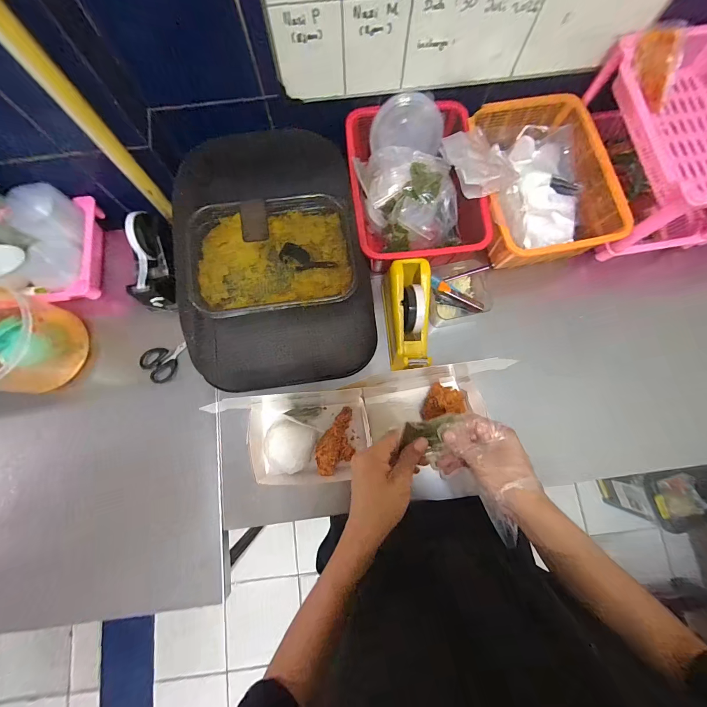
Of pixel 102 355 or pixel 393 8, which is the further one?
pixel 102 355

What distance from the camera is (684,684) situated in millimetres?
254

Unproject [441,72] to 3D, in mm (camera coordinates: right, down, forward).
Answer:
(144, -463, 517)

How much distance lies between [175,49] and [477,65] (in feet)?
1.52

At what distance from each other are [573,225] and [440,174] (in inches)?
10.57

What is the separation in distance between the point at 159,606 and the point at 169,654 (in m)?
1.20

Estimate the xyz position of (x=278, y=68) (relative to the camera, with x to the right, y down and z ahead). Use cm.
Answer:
(-11.5, -43.8, 48.3)

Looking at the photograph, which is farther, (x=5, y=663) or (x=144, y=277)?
(x=5, y=663)

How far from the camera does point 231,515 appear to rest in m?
0.54

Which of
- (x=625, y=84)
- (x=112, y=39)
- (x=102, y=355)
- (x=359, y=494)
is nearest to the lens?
(x=359, y=494)

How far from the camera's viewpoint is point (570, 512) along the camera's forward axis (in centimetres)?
132.5

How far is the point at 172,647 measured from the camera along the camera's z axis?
1.26 m

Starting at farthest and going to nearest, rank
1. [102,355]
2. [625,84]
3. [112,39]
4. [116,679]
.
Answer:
[116,679] > [102,355] > [625,84] > [112,39]

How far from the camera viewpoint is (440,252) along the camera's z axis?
1.810 feet

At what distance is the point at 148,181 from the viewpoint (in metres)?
0.55

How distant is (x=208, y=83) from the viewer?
492 millimetres

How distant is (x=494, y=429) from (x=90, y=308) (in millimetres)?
735

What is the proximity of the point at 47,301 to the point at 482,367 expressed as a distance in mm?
749

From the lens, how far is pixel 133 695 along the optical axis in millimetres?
1193

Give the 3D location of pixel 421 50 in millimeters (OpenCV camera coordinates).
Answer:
(104, -462, 479)

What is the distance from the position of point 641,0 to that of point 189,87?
674 mm

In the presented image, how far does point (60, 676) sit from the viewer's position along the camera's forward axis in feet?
4.46

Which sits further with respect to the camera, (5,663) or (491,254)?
(5,663)
